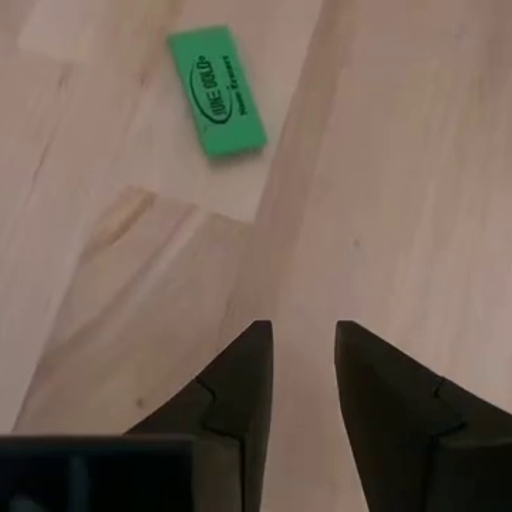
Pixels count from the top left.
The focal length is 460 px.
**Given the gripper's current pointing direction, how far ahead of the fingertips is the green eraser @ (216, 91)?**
2.6 in.

